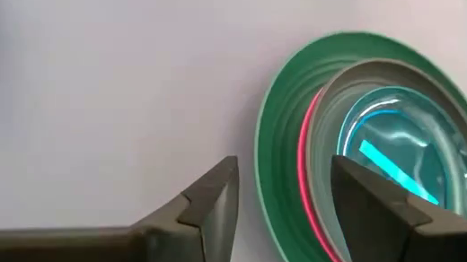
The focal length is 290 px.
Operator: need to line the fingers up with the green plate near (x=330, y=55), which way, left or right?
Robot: Right
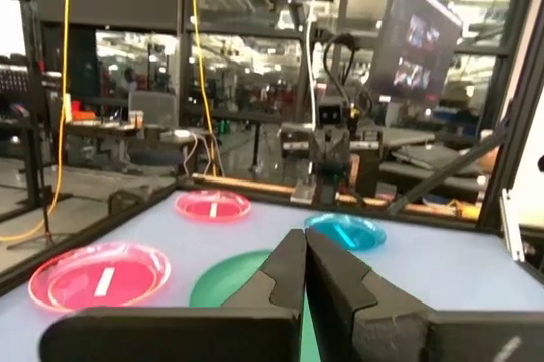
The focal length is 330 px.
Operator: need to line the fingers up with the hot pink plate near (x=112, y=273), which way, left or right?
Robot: Left
